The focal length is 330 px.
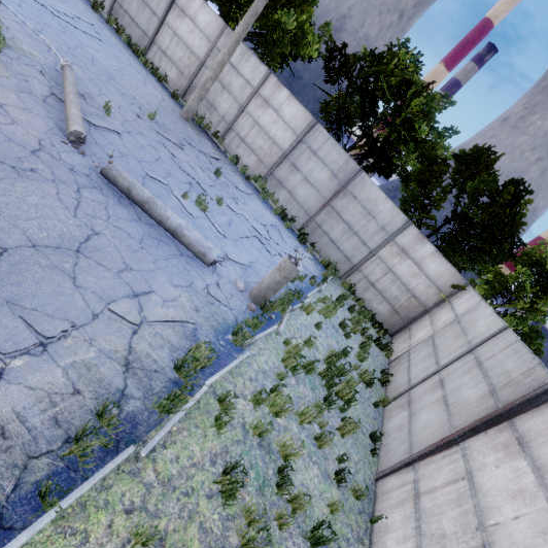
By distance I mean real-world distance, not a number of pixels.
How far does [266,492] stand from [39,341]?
3.63 meters

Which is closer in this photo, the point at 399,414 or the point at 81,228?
the point at 81,228

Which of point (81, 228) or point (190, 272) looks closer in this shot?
point (81, 228)

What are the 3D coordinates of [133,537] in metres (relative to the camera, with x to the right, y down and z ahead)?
(-1.40, 2.62, 3.06)

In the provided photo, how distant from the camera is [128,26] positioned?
54.7 feet

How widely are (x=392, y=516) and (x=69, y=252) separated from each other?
6840 millimetres

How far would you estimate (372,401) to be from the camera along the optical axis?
9011 millimetres

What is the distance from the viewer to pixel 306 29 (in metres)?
16.8

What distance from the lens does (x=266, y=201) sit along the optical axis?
15154mm

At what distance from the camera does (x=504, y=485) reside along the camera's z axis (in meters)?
4.54

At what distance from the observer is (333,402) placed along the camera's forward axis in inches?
278

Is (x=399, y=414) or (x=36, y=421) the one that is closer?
(x=36, y=421)

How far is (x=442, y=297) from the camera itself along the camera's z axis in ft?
44.9

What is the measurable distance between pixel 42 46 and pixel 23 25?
33.3 inches

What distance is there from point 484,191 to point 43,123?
15.9 metres

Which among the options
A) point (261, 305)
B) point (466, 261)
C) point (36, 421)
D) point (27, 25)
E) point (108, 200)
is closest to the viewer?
point (36, 421)

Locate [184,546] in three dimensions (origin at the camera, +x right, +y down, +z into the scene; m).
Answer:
(-0.96, 2.94, 3.34)

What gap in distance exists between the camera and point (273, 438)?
5.37 m

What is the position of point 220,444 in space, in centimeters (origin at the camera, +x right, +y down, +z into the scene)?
(-77, 245, 455)

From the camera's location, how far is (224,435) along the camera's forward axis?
4700 millimetres

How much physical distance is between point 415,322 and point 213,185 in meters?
9.83

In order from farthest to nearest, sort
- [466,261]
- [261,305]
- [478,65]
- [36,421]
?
[478,65]
[466,261]
[261,305]
[36,421]

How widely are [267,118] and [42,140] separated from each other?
10471 millimetres
